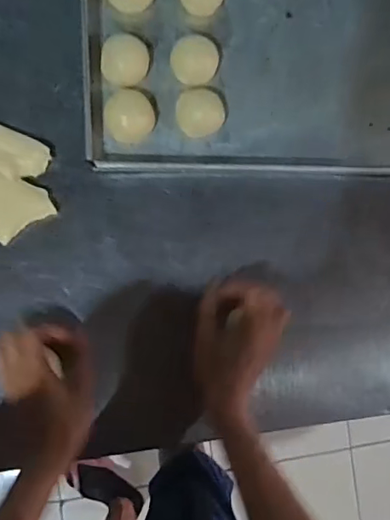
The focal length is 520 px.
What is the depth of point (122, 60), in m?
0.530
